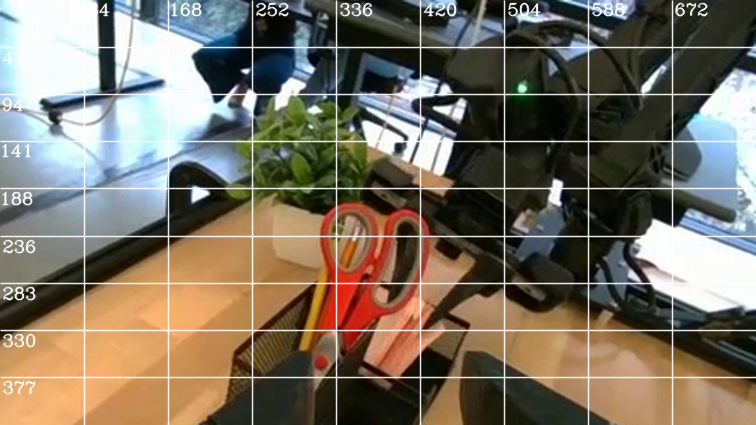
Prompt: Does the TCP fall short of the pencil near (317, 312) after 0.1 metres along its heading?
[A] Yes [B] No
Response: [A]

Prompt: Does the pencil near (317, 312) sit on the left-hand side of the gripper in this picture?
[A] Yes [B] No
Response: [A]

